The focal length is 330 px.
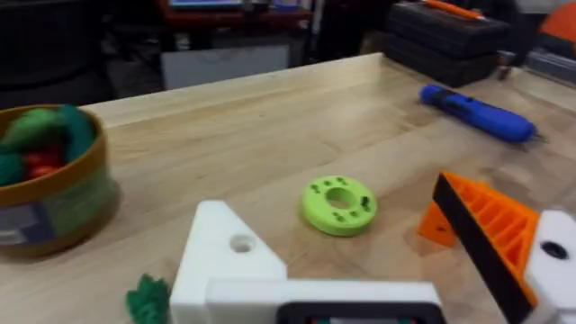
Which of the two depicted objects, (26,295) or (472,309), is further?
(472,309)

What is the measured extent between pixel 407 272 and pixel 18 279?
0.376m

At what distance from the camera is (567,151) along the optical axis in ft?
1.851

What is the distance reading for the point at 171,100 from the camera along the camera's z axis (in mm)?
589

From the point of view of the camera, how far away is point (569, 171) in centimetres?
51.5

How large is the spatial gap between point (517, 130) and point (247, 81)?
1.619 ft

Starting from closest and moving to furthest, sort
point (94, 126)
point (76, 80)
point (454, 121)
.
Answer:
1. point (94, 126)
2. point (454, 121)
3. point (76, 80)

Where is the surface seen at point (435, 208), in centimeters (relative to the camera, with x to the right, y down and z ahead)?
(16.2, 4.7, 35.5)

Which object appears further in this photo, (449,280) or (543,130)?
(543,130)

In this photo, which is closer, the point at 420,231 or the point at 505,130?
the point at 420,231

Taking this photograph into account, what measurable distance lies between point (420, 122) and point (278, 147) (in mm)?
280

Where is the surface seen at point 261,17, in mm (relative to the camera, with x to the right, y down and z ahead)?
(-108, -666, 1477)

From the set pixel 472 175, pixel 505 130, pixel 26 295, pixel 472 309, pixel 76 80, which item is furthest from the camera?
pixel 76 80

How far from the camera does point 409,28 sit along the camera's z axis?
769 millimetres

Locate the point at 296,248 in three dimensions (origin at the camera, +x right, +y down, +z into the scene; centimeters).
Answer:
(1.2, 9.1, 35.5)

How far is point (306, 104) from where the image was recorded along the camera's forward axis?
619mm

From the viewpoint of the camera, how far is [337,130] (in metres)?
0.555

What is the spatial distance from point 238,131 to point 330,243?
25.0 centimetres

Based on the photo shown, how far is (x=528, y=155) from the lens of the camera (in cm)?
54.3

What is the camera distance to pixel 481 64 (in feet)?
2.433

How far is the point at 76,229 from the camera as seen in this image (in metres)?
0.320

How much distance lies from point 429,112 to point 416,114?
3.3 centimetres

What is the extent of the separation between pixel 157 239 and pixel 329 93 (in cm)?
45.1
